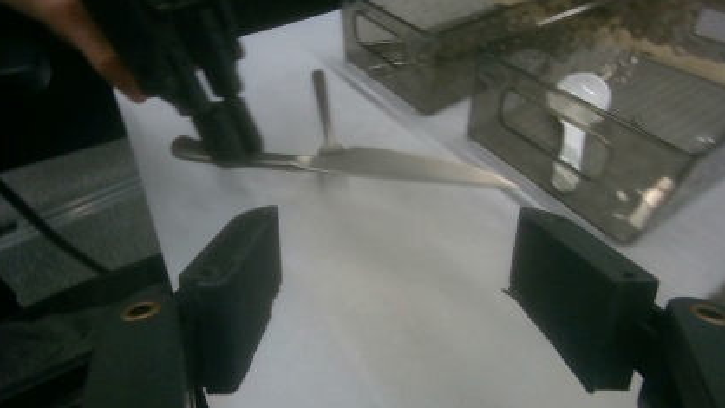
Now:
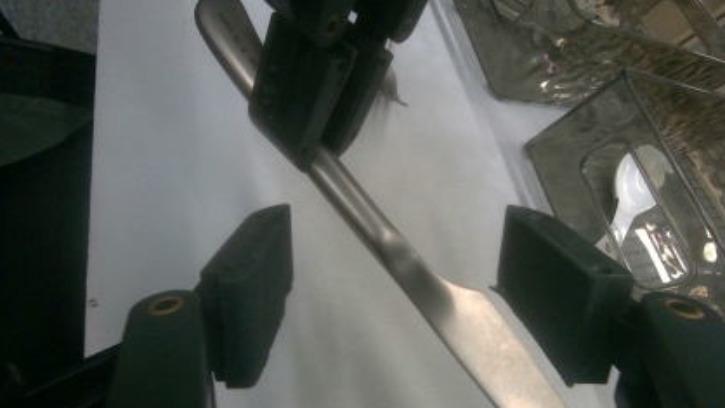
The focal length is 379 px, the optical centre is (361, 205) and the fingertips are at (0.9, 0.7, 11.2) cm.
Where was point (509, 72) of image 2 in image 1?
[423, 92]
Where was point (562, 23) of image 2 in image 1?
[421, 43]
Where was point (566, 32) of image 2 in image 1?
[430, 48]
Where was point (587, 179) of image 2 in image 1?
[513, 130]
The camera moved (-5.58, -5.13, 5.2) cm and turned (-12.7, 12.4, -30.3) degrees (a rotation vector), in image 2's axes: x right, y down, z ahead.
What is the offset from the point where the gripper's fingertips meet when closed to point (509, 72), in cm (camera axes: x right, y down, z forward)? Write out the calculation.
Match in image 1: (423, 92)
Lens distortion: small
With the camera's turn undone = (423, 92) rotated by (12.7, -12.4, 30.3) degrees = (419, 31)
Disparity in x = 419 - 509 = -90 px
Pixels from centre = 419 - 361 = 58 px
Depth = (focal length · move right - pixels from centre · move ahead) / disparity = (379 · (-5.58) - 58 · 5.2) / (-90) = (-2114.82 - 301.6) / (-90) = -2416.42 / (-90) = 26.8 cm
Right of the camera = (x - centre x) · depth / focal length = (509 - 361) · 26.8 / 379 = 10.5 cm
Down from the camera = (y - centre y) · depth / focal length = (72 - 205) · 26.8 / 379 = -9.4 cm
Offset = (right, down, depth) - fingertips = (10.5, -9.4, 26.8) - (0.9, 0.7, 11.2) = (9.6, -10.1, 15.6) cm
Is that point where the fingertips would close? no
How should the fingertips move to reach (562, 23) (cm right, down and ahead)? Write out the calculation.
Match in image 1: (421, 43)
Lens distortion: small
With the camera's turn undone = (421, 43) rotated by (12.7, -12.4, 30.3) degrees = (446, -18)
Disparity in x = 446 - 562 = -116 px
Pixels from centre = 446 - 361 = 85 px
Depth = (focal length · move right - pixels from centre · move ahead) / disparity = (379 · (-5.58) - 85 · 5.2) / (-116) = (-2114.82 - 442) / (-116) = -2556.82 / (-116) = 22.0 cm
Right of the camera ≈ 11.8 cm
Down from the camera ≈ -10.7 cm
Offset = (right, down, depth) - fingertips = (11.8, -10.7, 22.0) - (0.9, 0.7, 11.2) = (10.9, -11.4, 10.8) cm
Is that point where the fingertips would close? no
